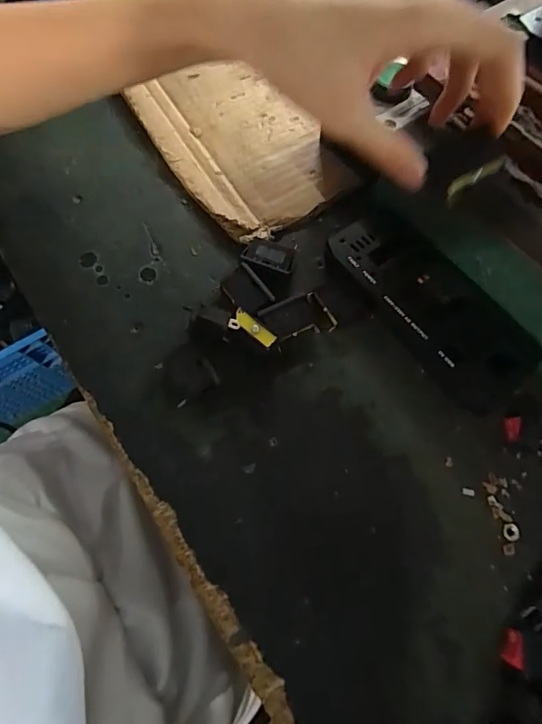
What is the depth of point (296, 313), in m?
0.29
